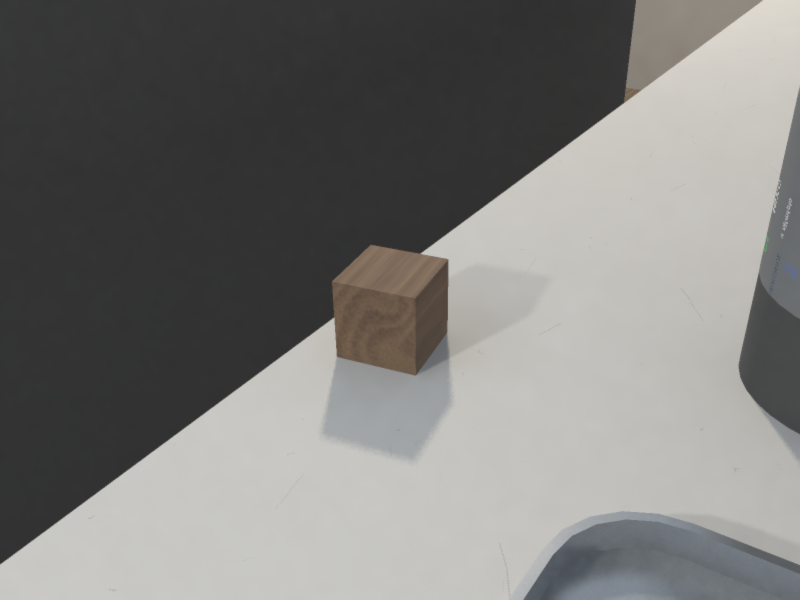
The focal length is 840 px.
how far is the block at [391, 308] from pixel [741, 324] in real life
[cm] Reply in plain English. -> 14.8 centimeters
Estimate the distance that separates pixel [517, 442] and pixel [359, 324]. [cm] Reply in plain English. -> I'd say 7.5 centimeters.
From where this photo was taken, how far away is the block at [391, 308]? [cm] Reply in plain English. -> The block at [391, 308] sits about 30.4 centimeters away.
Does the gap between the lens and pixel [741, 324] exceed 20 centimeters? True or false? -> True.
